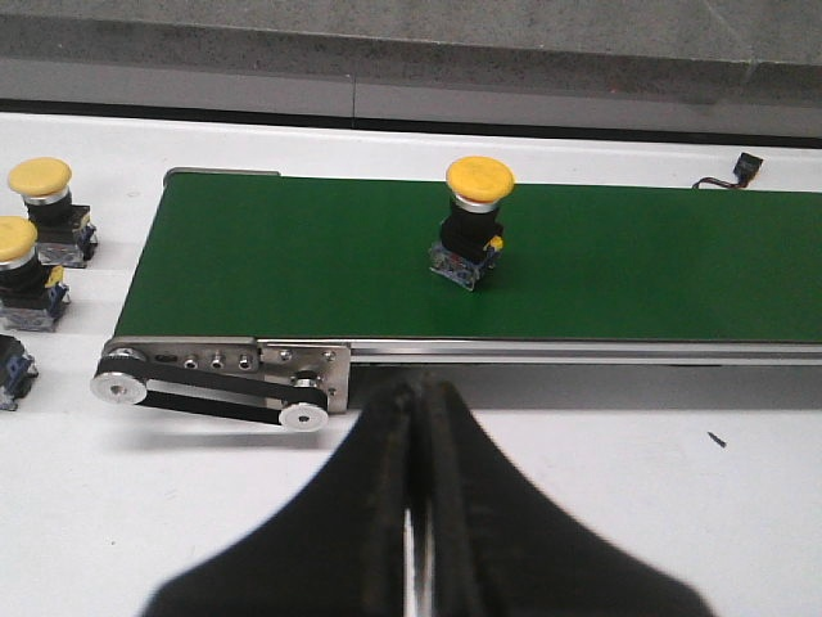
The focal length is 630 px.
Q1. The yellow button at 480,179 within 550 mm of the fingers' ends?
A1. Yes.

